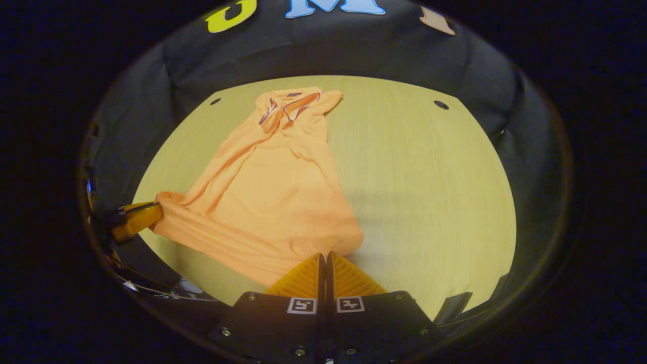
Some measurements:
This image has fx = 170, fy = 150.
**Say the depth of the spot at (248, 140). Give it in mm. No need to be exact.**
275 mm

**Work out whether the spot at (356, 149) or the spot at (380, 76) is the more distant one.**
The spot at (380, 76)

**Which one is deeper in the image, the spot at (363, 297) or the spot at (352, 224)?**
The spot at (352, 224)

